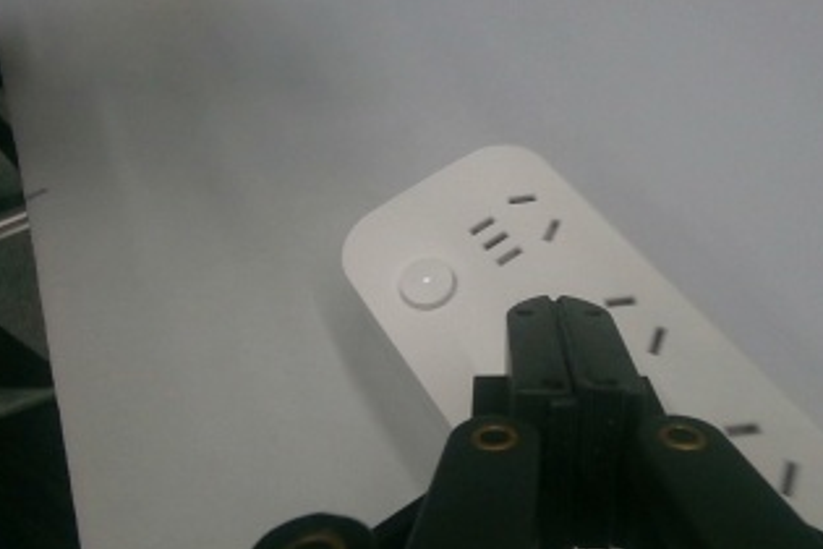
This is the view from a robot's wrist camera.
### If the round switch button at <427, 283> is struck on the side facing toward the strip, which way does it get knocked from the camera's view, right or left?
Left.

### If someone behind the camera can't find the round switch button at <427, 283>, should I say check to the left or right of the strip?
Left.

